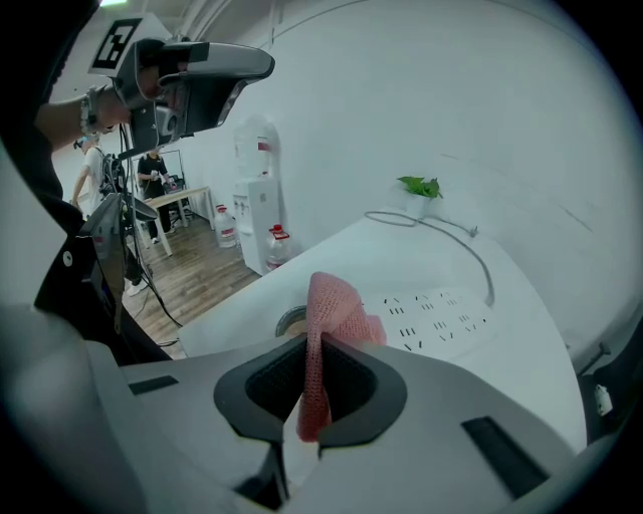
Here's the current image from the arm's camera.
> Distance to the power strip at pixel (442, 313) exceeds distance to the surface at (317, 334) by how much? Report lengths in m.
about 0.045 m
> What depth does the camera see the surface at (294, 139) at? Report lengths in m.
about 0.918 m
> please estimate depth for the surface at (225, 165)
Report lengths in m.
about 1.565 m
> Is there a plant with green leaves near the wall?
Yes, there is a plant with green leaves near the wall.
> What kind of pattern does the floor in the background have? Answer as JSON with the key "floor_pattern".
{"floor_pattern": "wood grain"}
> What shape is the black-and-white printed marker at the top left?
The printed marker is roughly square.
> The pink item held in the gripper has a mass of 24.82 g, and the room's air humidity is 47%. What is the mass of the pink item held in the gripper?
The pink item has a mass of 24.82 g.
